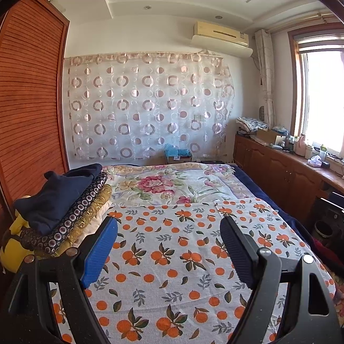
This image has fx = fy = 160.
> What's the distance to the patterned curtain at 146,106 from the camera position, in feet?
6.4 feet
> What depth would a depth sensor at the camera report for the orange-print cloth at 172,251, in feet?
1.1 feet
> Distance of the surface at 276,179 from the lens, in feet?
4.8 feet
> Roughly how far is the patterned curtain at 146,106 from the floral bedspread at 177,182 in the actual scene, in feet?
4.0 feet
